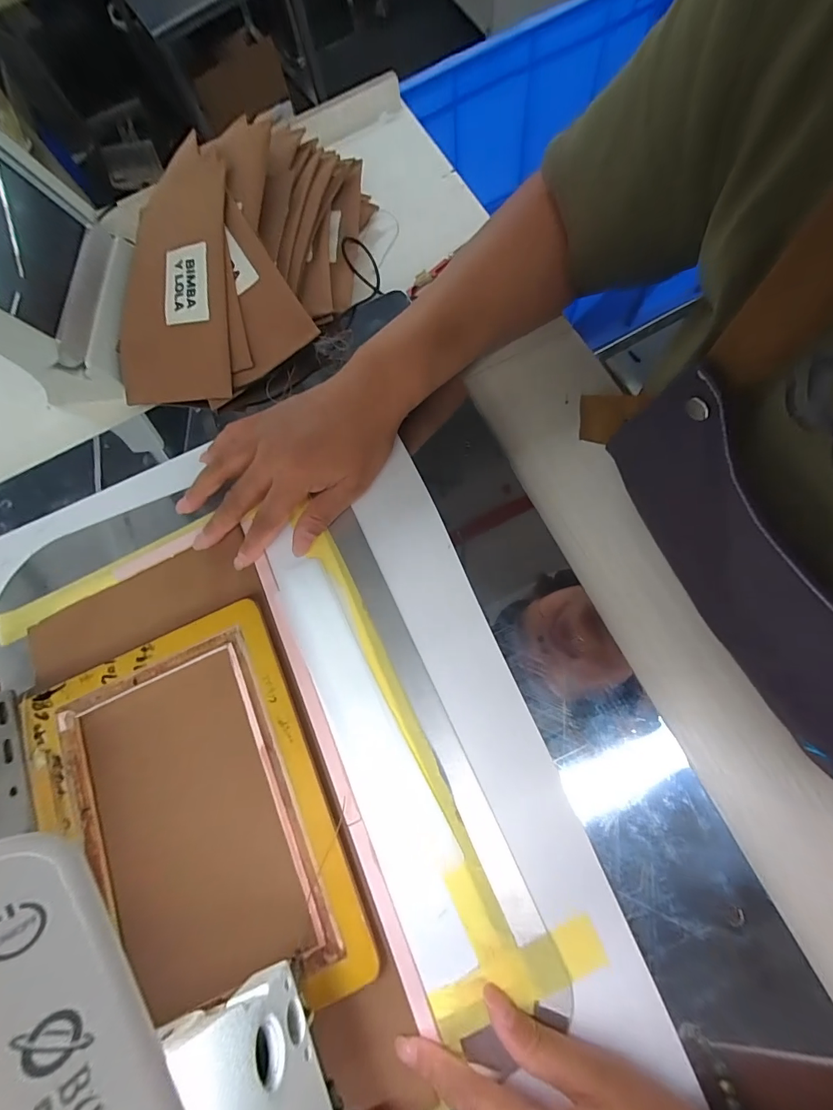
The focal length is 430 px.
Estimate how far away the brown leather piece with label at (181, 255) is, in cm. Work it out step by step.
Endpoints: (187, 138), (195, 402)
Real size ≈ 22.4 cm
Size in pixels = sqrt((195 - 187)^2 + (402 - 138)^2) = 264 px
Distance = focal length * real size / size in pixels = 430 * 22.4 / 264 = 36.5 cm
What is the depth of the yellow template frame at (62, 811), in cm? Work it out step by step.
Endpoints: (177, 630), (314, 1011)
Real size ≈ 24.8 cm
Size in pixels = sqrt((314 - 177)^2 + (1011 - 630)^2) = 405 px
Distance = focal length * real size / size in pixels = 430 * 24.8 / 405 = 26.3 cm
